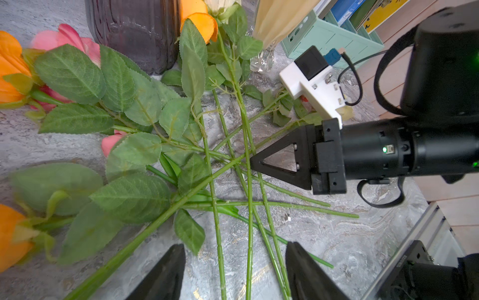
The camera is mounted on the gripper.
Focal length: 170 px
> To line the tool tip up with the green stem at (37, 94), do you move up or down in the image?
up
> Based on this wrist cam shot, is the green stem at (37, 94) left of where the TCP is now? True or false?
true
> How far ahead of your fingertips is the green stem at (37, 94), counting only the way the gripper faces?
approx. 0.084 metres
